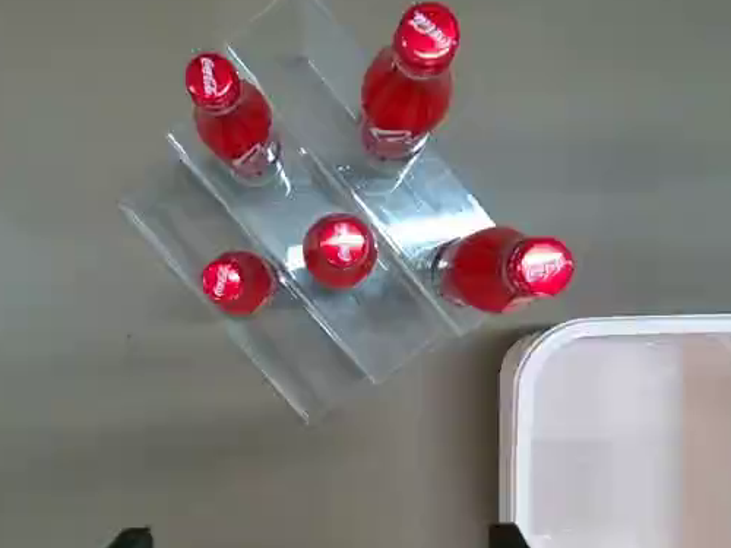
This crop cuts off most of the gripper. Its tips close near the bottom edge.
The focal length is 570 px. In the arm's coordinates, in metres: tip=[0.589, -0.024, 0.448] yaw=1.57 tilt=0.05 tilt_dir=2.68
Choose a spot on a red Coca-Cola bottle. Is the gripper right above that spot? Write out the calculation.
Red Coca-Cola bottle: pixel (496, 269)
Spot straight below the gripper: (342, 352)
Gap right in the picture ≈ 0.081 m
Gap up in the picture ≈ 0.074 m
Picture right, in the arm's axes = (cos(yaw), sin(yaw)) = (cos(1.57), sin(1.57)) = (0.001, 1.000)
Picture up, in the arm's axes = (-sin(yaw), cos(yaw)) = (-1.000, 0.001)
Move = gap right × picture right + gap up × picture up = 0.081 × (0.001, 1.000) + 0.074 × (-1.000, 0.001) = (-0.074, 0.081) m
Goal = tip + move = (0.589, -0.024) + (-0.074, 0.081) = (0.515, 0.057) m
Length of the move = √((-0.074)² + 0.081²) = 0.110 m
Lined up (within 0.02 m)? 0.110 ≥ 0.02, so no
